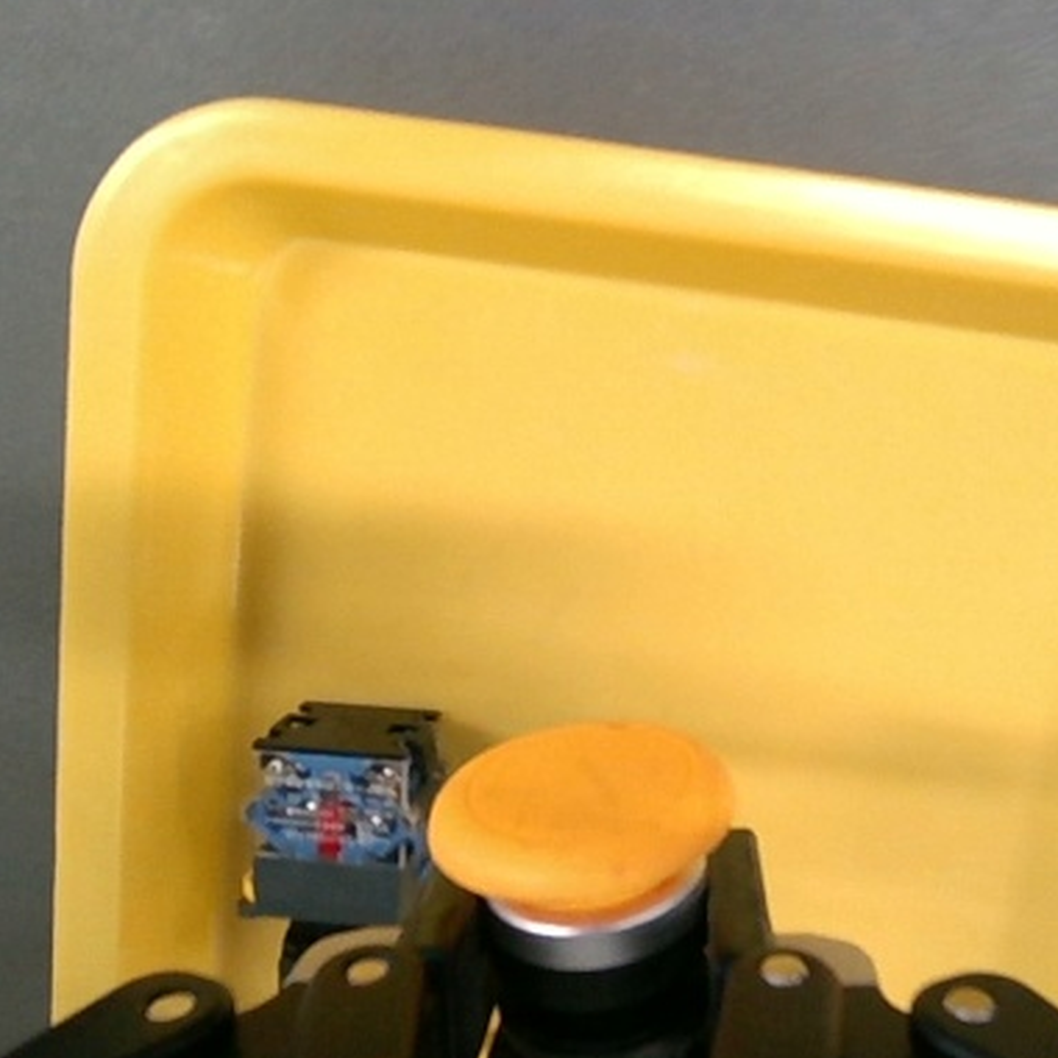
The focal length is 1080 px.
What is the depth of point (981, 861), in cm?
25.2
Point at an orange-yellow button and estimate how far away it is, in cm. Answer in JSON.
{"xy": [572, 825], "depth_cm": 13.3}
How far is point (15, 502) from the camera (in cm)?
25.1
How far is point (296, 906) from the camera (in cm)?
22.5
